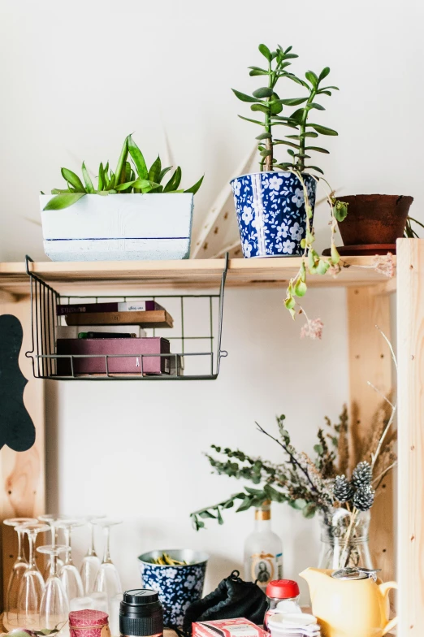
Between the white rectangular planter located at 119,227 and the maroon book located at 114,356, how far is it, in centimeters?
about 21.0 cm
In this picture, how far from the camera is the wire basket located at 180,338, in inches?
about 77.0 in
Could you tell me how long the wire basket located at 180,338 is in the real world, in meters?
about 0.345 m
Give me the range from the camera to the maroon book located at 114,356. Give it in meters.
about 1.722 m
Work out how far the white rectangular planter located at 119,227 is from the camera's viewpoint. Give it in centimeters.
about 169.2 cm
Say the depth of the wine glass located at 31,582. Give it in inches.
about 71.5 in
